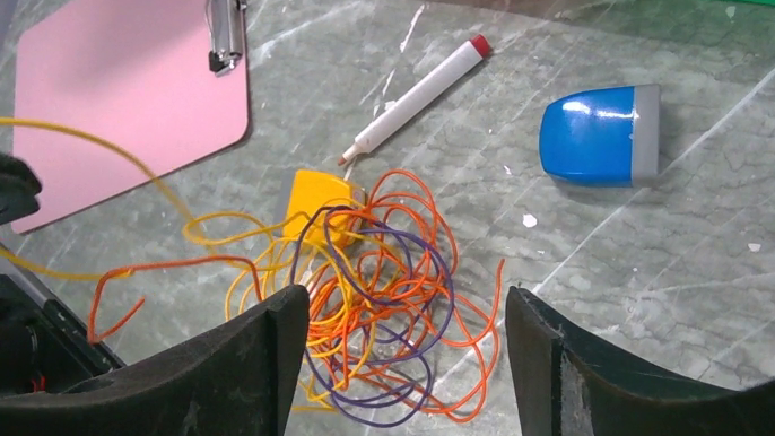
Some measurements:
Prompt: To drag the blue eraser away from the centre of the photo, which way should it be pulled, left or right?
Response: right

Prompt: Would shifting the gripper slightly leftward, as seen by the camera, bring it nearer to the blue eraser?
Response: no

